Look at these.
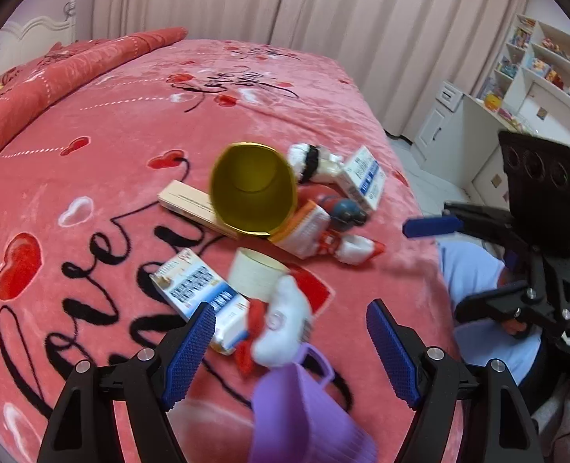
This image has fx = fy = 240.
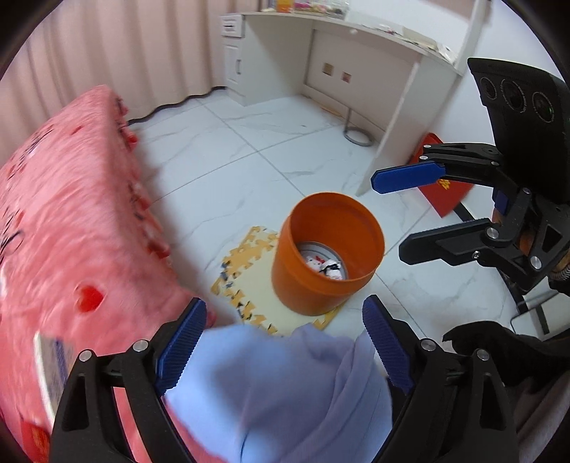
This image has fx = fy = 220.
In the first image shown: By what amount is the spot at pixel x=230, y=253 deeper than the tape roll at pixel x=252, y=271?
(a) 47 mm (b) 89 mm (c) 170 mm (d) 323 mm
a
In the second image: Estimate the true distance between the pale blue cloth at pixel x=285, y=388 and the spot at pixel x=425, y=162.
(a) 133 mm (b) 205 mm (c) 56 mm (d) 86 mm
b
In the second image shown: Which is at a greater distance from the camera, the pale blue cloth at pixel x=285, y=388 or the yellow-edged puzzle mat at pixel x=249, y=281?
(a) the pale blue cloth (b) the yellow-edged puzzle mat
b
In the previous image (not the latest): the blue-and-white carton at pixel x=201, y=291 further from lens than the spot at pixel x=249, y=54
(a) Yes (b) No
b
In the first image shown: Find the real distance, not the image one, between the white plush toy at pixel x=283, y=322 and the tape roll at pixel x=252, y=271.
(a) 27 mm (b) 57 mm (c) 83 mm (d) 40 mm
d
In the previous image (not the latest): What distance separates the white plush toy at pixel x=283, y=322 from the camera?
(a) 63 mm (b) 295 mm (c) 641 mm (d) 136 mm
d
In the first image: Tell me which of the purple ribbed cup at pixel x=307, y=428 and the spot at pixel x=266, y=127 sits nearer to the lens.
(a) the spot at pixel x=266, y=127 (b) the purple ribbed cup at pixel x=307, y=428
b
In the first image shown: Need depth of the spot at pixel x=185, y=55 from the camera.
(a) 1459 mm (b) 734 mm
b
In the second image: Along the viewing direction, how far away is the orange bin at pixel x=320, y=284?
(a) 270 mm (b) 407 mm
b
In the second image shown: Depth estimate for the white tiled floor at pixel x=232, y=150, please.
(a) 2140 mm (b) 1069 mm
b
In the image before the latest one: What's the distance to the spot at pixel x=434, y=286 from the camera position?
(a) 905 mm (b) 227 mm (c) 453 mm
b
